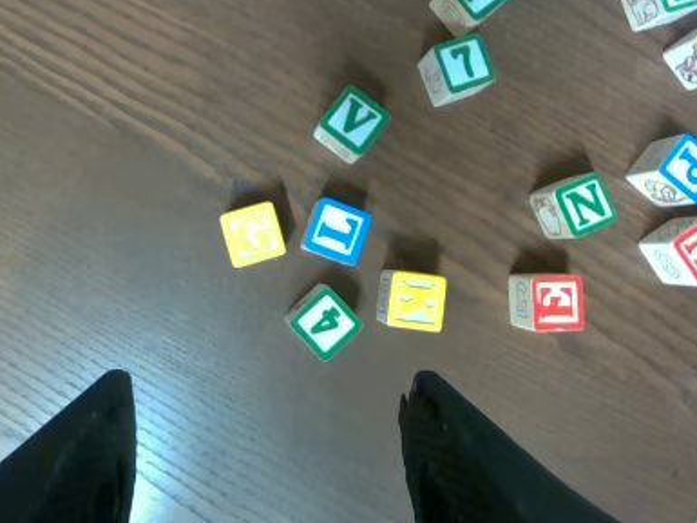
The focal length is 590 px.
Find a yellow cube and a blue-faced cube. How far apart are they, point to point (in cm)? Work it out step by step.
Yellow cube: at (250, 225), depth ≈ 32.2 cm
Blue-faced cube: at (339, 223), depth ≈ 32.3 cm
Gap in the image plane ≈ 4.9 cm
Depth gap = 32.3 − 32.2 = 0.1 cm
Straight-line distance = √(gap in the image plane² + depth gap²) = √(4.9² + 0.1²) = 4.9 cm
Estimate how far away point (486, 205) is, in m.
0.358
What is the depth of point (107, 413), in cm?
7.9
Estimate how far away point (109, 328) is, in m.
0.344
